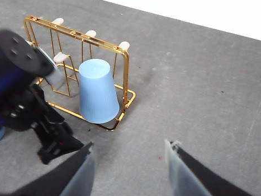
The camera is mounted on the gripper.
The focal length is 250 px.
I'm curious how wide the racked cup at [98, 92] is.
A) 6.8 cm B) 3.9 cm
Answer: A
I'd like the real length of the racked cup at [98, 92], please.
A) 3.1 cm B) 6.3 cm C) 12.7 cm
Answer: C
